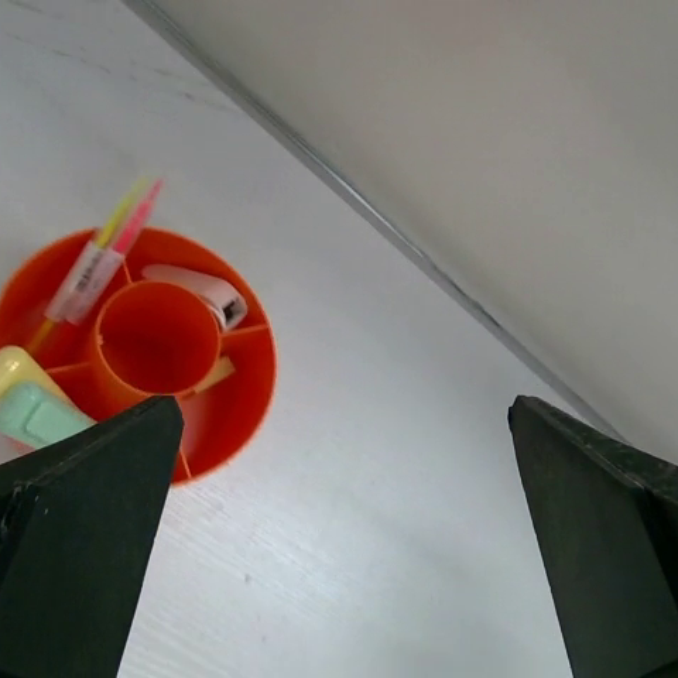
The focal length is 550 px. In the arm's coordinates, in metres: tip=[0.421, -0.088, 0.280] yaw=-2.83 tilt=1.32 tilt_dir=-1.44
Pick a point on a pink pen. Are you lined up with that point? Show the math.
Pink pen: at (113, 254)
Going straight down, the gripper lands at: (127, 500)
Gap right in the image ≈ -0.046 m
Gap up in the image ≈ 0.116 m
Image right, in the arm's axes = (cos(yaw), sin(yaw)) = (cos(-2.83), sin(-2.83)) = (-0.952, -0.307)
Image up, in the arm's axes = (-sin(yaw), cos(yaw)) = (0.307, -0.952)
Move = gap right * image right + gap up * image up = -0.046 * (-0.952, -0.307) + 0.116 * (0.307, -0.952) = (0.079, -0.096) m
Target = tip + move = (0.421, -0.088) + (0.079, -0.096) = (0.500, -0.184) m
Length of the move = sqrt(0.079^2 + (-0.096)^2) = 0.124 m
Lined up (within 0.02 m)? 0.124 >= 0.02, so no
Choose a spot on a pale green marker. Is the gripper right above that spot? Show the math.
Pale green marker: at (28, 415)
Going straight down, the gripper lands at: (127, 500)
Gap right in the image ≈ -0.069 m
Gap up in the image ≈ 0.020 m
Image right, in the arm's axes = (cos(yaw), sin(yaw)) = (cos(-2.83), sin(-2.83)) = (-0.952, -0.307)
Image up, in the arm's axes = (-sin(yaw), cos(yaw)) = (0.307, -0.952)
Move = gap right * image right + gap up * image up = -0.069 * (-0.952, -0.307) + 0.020 * (0.307, -0.952) = (0.072, 0.002) m
Target = tip + move = (0.421, -0.088) + (0.072, 0.002) = (0.493, -0.086) m
Length of the move = sqrt(0.072^2 + 0.002^2) = 0.072 m
Lined up (within 0.02 m)? 0.072 >= 0.02, so no
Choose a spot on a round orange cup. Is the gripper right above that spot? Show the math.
Round orange cup: at (154, 342)
Going straight down, the gripper lands at: (127, 500)
Gap right in the image ≈ -0.007 m, ignoring height (the point only appears right of the landing spot because of the viewpoint)
Gap up in the image ≈ 0.092 m
Image right, in the arm's axes = (cos(yaw), sin(yaw)) = (cos(-2.83), sin(-2.83)) = (-0.952, -0.307)
Image up, in the arm's axes = (-sin(yaw), cos(yaw)) = (0.307, -0.952)
Move = gap right * image right + gap up * image up = -0.007 * (-0.952, -0.307) + 0.092 * (0.307, -0.952) = (0.035, -0.085) m
Target = tip + move = (0.421, -0.088) + (0.035, -0.085) = (0.456, -0.173) m
Length of the move = sqrt(0.035^2 + (-0.085)^2) = 0.092 m
Lined up (within 0.02 m)? 0.092 >= 0.02, so no
